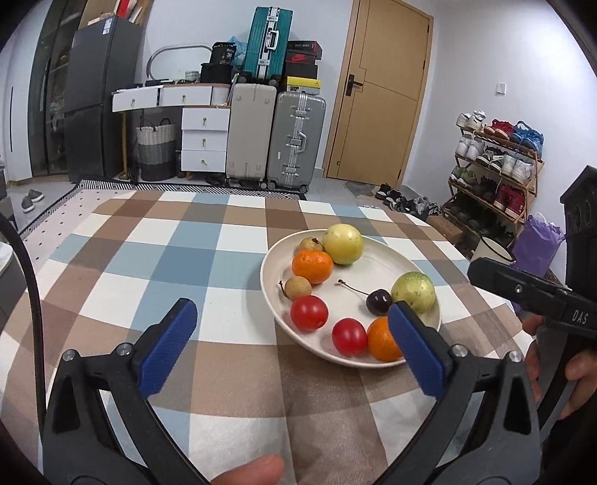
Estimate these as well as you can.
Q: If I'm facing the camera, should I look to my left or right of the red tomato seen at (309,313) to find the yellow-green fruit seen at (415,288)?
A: left
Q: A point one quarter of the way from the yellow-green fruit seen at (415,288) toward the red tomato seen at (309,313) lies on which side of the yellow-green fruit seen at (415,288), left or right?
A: left
